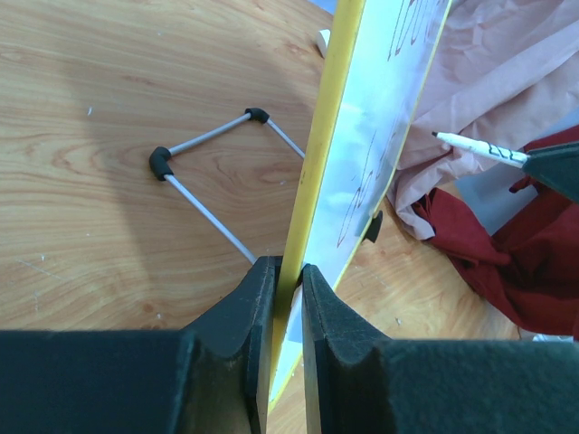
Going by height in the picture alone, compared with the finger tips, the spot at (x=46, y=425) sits lower.
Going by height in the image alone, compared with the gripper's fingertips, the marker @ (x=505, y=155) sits higher.
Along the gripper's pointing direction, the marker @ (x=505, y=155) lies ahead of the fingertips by 13.5 centimeters.
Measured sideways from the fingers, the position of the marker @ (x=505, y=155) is 15.2 centimeters to the right.
